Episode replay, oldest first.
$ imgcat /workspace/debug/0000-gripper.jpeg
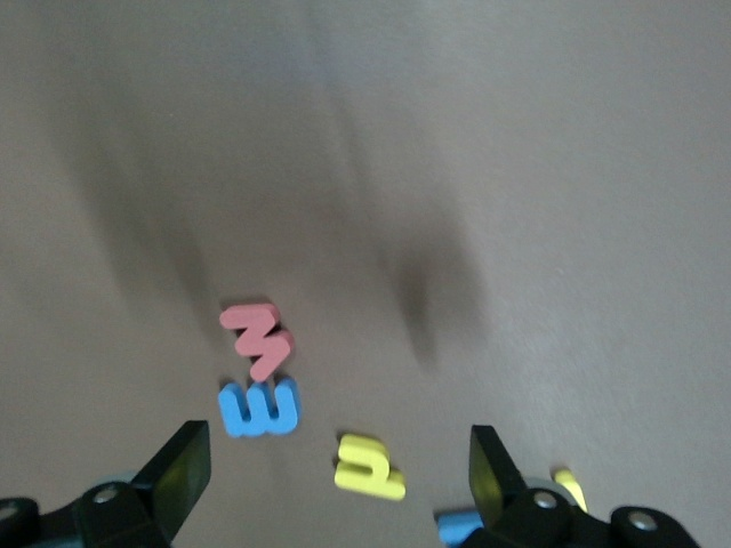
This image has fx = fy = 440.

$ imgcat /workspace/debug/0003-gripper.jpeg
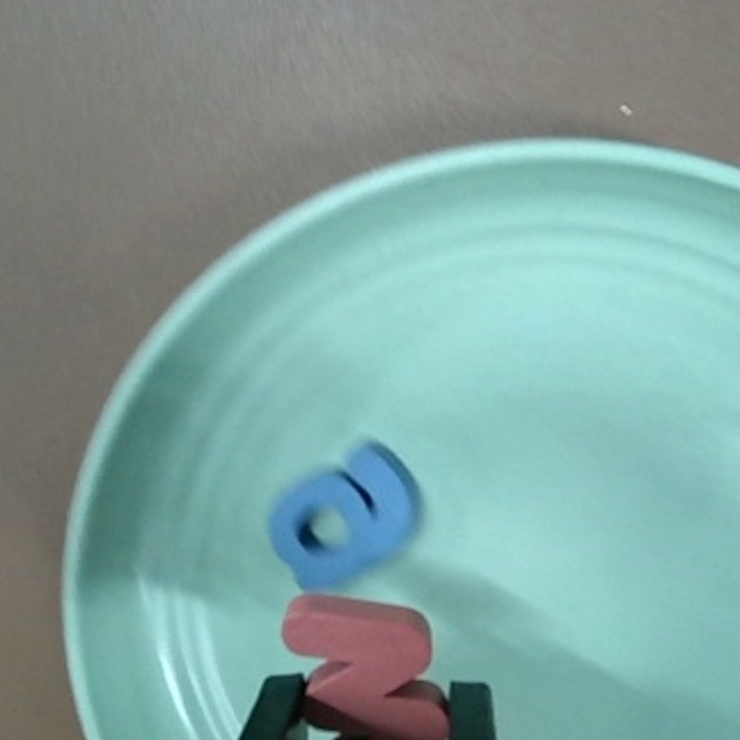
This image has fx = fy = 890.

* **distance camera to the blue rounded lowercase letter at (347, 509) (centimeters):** 19.0
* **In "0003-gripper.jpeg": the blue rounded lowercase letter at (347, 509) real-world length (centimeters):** 3.4
